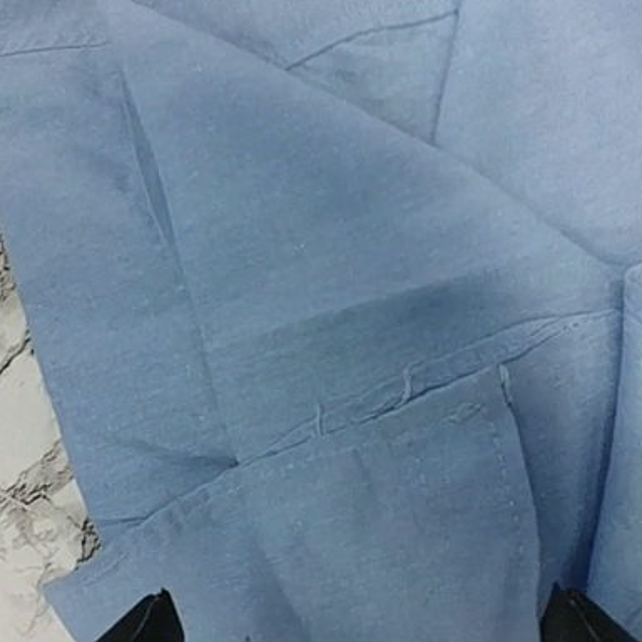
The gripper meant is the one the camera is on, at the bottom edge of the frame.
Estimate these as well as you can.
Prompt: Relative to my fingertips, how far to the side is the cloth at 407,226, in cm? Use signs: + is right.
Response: 1.1

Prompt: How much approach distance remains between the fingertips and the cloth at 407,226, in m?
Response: 0.070

